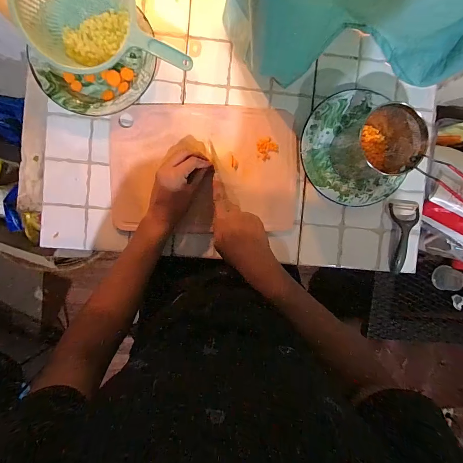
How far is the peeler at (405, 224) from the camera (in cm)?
57.6
